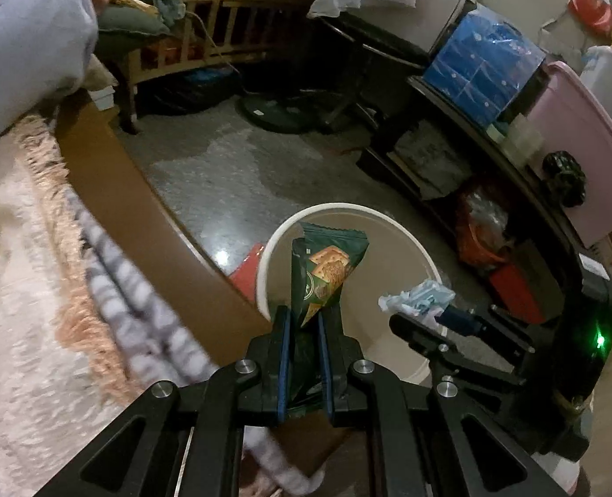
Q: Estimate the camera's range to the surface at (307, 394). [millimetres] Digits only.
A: 103
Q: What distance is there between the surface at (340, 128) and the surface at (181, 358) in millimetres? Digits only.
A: 1217
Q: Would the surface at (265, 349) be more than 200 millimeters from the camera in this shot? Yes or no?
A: No
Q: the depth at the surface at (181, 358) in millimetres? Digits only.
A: 138
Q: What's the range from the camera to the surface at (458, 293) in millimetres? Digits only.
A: 862
